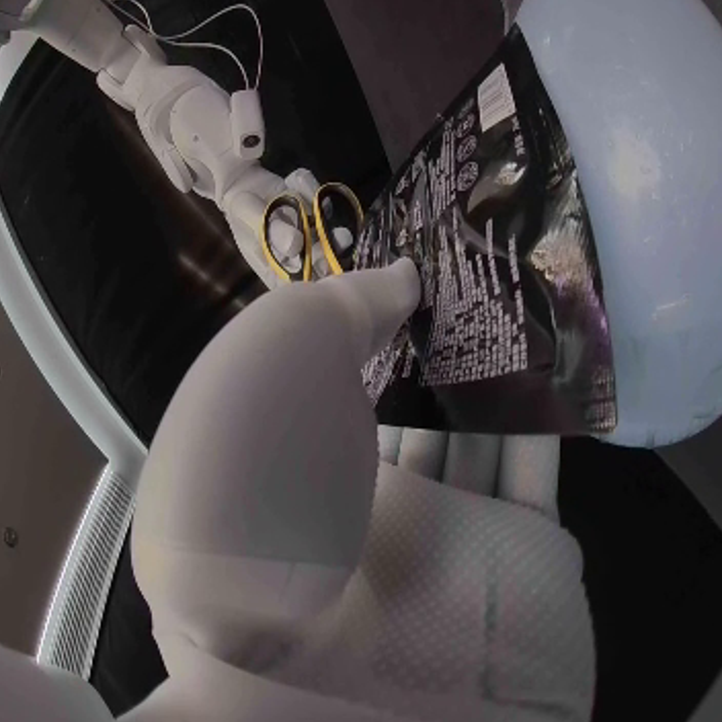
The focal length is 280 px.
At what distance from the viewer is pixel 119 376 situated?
1126mm

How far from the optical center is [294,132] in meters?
0.967

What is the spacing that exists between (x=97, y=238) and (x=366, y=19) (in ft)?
4.261

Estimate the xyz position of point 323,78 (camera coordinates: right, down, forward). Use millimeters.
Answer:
(-141, -926, 900)

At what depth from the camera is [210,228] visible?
0.967 m

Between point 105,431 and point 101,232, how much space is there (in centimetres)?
82.4

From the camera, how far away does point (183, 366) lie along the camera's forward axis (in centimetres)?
116.9

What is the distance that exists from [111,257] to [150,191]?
0.324 m

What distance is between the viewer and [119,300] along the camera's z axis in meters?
0.975

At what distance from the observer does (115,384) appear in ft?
3.742

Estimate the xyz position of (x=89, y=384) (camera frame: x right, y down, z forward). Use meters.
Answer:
(-1.427, 0.139, 1.040)

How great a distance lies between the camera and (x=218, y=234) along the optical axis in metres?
0.984

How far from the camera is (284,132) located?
956 millimetres

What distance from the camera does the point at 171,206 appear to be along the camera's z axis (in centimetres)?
88.6

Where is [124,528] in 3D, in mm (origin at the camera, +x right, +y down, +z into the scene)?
(-1150, 704, 992)

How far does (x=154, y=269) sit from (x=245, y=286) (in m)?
0.418
